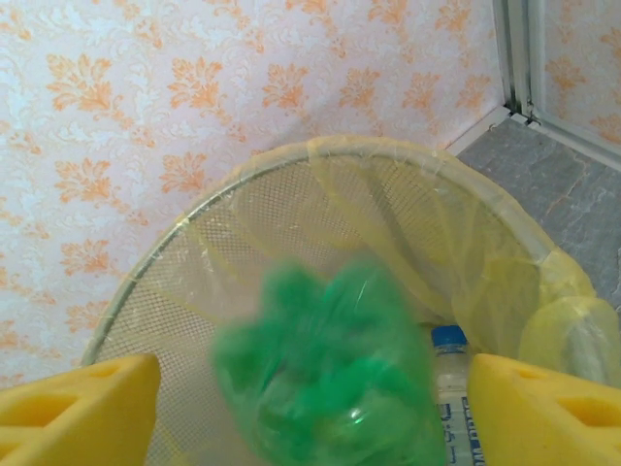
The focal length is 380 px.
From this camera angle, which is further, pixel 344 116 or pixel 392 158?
pixel 344 116

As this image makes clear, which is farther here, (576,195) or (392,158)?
(576,195)

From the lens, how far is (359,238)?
281 millimetres

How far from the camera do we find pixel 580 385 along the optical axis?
0.074m

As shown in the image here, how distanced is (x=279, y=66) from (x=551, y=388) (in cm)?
37.9

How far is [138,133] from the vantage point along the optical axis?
14.29 inches

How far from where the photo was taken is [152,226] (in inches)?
16.91

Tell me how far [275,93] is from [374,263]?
0.216 m

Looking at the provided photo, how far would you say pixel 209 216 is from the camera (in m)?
0.258

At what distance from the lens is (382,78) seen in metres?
0.448

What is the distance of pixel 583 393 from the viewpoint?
0.071m

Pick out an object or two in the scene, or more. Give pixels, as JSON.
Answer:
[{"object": "blurred green bottle", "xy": [329, 379]}, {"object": "clear blue-capped bottle", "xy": [448, 373]}]

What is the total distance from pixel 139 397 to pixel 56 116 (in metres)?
0.333

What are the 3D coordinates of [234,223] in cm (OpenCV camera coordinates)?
(-5.6, -0.4, 26.5)

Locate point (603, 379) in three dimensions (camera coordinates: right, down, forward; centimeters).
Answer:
(8.5, 4.4, 11.1)

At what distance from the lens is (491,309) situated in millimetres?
199

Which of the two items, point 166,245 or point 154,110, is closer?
point 166,245

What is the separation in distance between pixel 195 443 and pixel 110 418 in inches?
8.97
